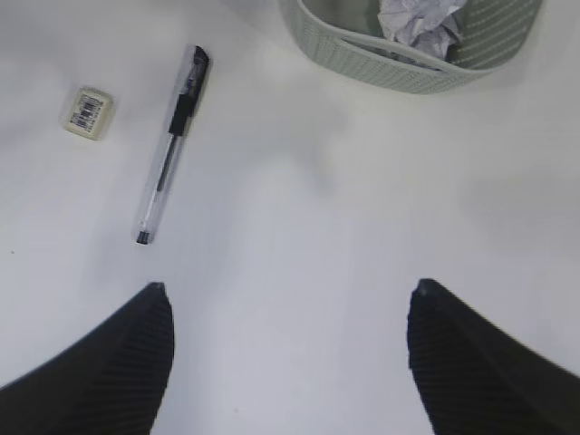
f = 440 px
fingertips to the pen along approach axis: 21.7 cm
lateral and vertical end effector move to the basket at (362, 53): 4.9 cm right, 4.2 cm up
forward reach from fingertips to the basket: 17.9 cm
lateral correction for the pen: left
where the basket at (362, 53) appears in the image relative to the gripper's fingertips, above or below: above
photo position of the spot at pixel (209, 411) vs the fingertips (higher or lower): lower
